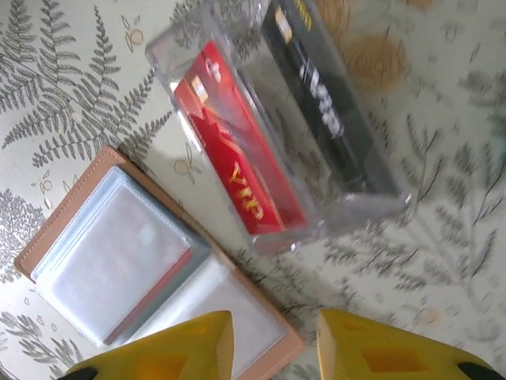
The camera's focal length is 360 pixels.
At what distance from the camera does the card holder at [125, 246] appear? Round it. -> 8 in
Sideways adjustment for the card holder at [125, 246]? Round it. -> left: 3 in
